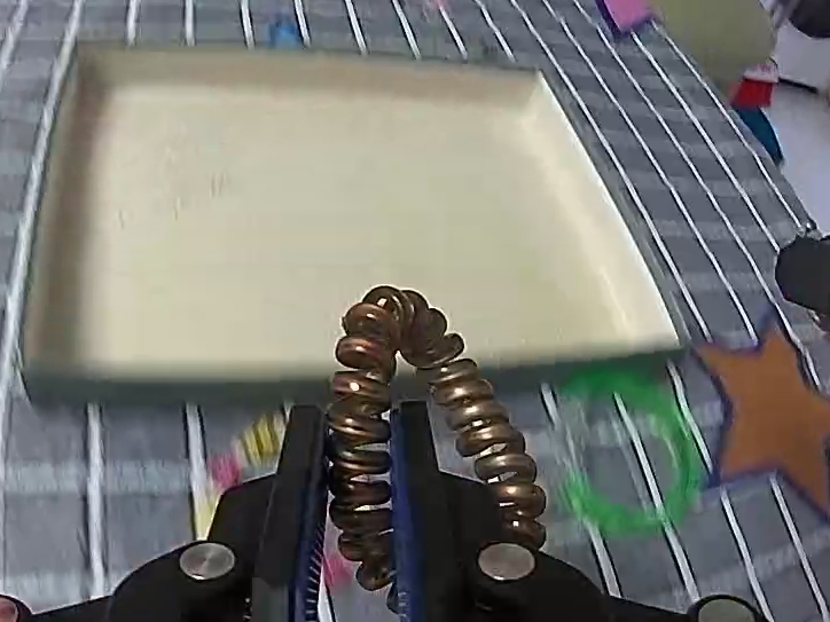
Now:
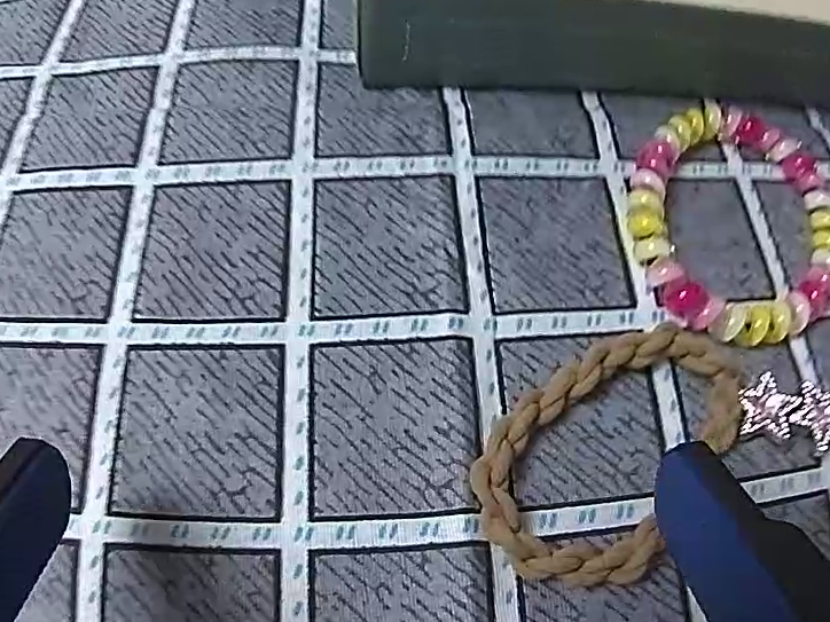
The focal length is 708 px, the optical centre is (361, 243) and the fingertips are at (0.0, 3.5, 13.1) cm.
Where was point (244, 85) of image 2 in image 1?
out of view
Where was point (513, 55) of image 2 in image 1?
[133, 395]
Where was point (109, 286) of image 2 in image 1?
out of view
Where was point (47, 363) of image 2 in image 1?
out of view
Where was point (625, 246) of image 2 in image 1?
[196, 537]
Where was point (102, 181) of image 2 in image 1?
out of view
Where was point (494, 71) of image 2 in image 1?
[124, 396]
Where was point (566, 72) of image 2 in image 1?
[174, 402]
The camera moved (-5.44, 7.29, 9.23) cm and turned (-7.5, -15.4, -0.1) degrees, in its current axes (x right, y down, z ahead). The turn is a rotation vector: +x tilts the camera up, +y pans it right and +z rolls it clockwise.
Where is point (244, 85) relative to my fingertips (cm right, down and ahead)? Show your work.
Match in image 1: out of view, so can't triangulate
Estimated depth ≈ 18.5 cm
Right of the camera = (x − centre x) × depth / focal length = (244 − 361) × 18.5 / 708 = -3.1 cm
Down from the camera = (y − centre y) × depth / focal length = (85 − 243) × 18.5 / 708 = -4.1 cm
From the fingertips = (right, down, depth) − fingertips = (-3.1, -4.1, 18.5) − (0.0, 3.5, 13.1) = (-3.1, -7.6, 5.4) cm
Between the fingers? no
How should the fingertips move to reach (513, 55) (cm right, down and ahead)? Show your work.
Match in image 1: (133, 395)
Lens distortion: too large to triangulate
Estimated depth ≈ 17.6 cm
Right of the camera ≈ 3.9 cm
Down from the camera ≈ -4.9 cm
From the fingertips = (right, down, depth) − fingertips = (3.9, -4.9, 17.6) − (0.0, 3.5, 13.1) = (3.9, -8.4, 4.5) cm
Between the fingers? no
